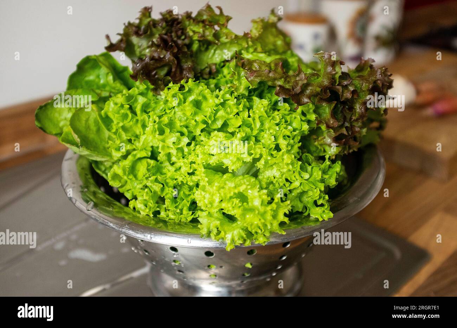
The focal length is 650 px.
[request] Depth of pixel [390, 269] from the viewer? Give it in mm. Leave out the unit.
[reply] 575
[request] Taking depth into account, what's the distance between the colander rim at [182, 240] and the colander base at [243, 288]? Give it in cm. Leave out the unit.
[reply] 10.3
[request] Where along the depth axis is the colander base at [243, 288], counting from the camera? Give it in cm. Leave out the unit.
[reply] 52.1
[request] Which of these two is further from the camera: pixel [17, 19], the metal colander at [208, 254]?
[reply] pixel [17, 19]
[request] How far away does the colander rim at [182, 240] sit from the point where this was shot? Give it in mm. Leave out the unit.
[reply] 441
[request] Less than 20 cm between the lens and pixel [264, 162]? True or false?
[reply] false
